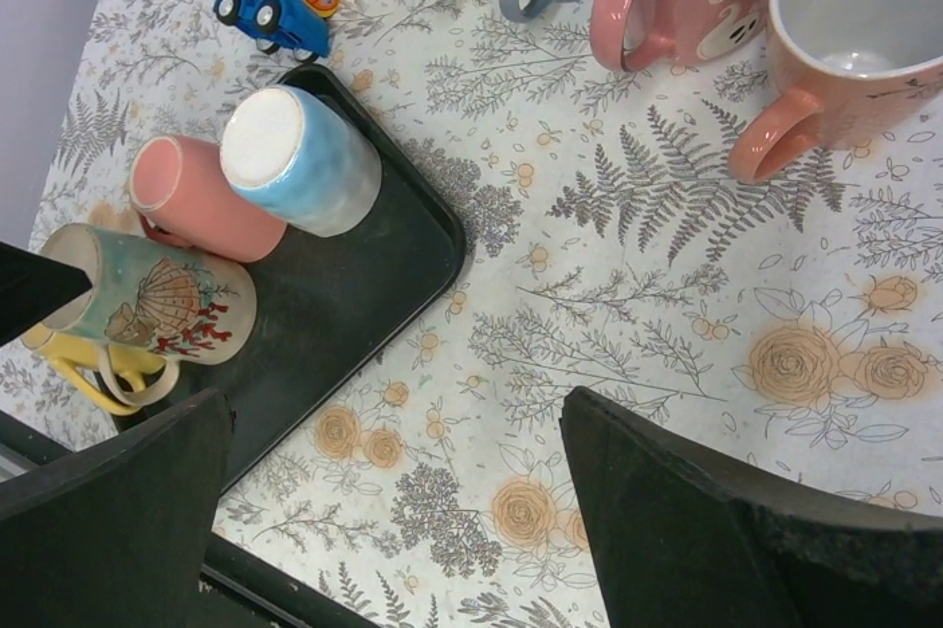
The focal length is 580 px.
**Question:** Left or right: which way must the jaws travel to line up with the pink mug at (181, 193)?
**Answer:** left

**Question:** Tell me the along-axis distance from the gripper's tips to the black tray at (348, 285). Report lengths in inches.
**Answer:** approximately 9.0 in

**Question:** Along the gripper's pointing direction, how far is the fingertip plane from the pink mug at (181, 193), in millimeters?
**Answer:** approximately 246 mm

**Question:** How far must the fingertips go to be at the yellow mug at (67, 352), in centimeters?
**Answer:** approximately 39.9 cm

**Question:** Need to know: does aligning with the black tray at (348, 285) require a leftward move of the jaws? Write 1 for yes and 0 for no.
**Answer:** 1

